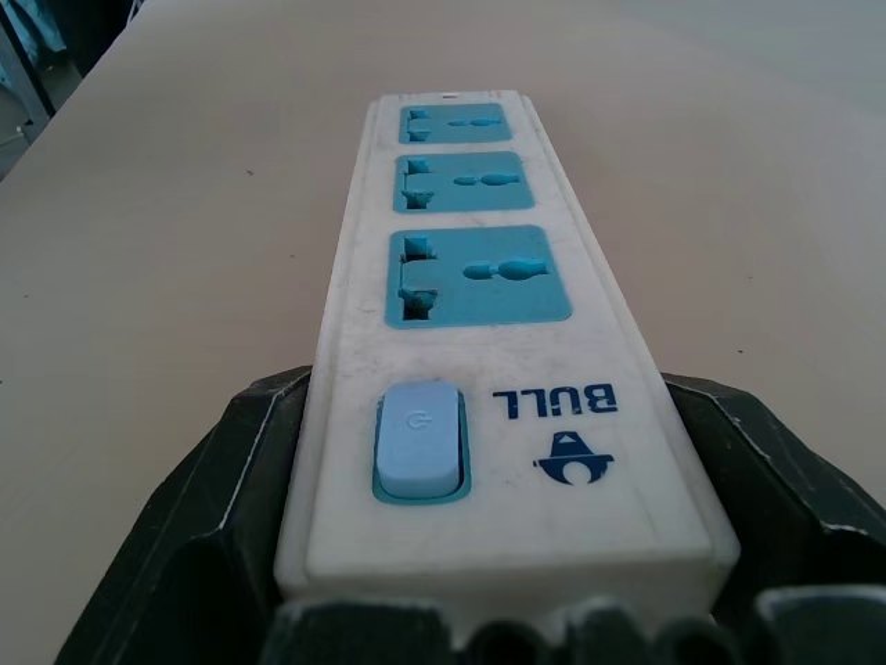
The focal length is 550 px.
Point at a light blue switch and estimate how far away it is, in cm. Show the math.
Pixel: (417, 453)
Edge pixels: (378, 441), (458, 439)
Size in the image = √((458 − 378)² + (441 − 439)²) = 80 px
True size ≈ 1.1 cm
Distance = focal length × true size ÷ size in the image = 550 × 1.1 ÷ 80 = 7.6 cm
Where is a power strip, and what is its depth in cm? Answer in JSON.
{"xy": [500, 467], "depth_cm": 7.3}
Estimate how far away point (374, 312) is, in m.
0.098
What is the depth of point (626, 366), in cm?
8.5
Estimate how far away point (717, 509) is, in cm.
6.8
